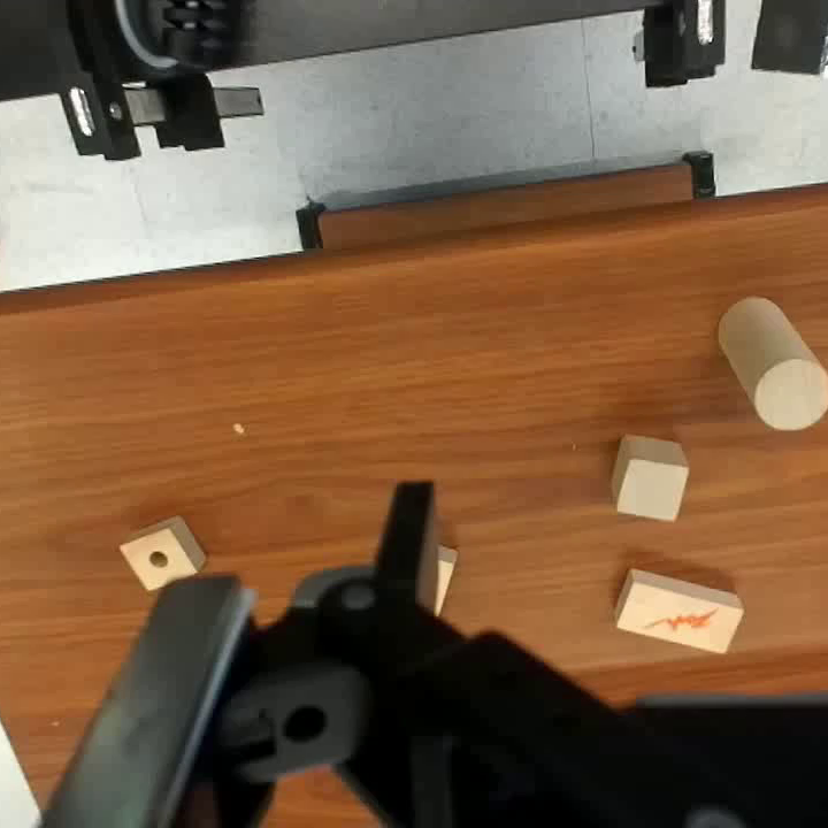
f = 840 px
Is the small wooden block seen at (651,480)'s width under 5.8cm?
yep
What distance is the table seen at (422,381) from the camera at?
40.8cm
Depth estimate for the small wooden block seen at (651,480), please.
40.1cm
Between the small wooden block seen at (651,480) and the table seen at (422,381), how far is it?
12.0cm
